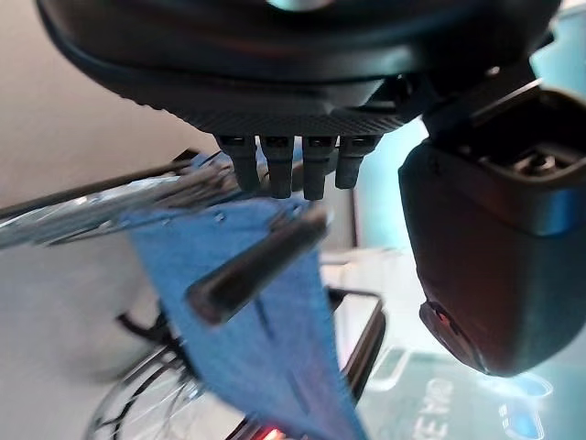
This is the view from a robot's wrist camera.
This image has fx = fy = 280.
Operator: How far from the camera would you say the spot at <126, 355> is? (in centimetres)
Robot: 85.5 cm.
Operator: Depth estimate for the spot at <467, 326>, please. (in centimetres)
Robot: 8.0 cm.
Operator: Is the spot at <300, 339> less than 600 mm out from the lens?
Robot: Yes.
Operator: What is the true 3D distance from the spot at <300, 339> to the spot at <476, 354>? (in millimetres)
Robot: 279 mm.
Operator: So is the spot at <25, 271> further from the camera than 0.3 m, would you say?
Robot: Yes.
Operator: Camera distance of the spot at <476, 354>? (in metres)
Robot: 0.082 m.
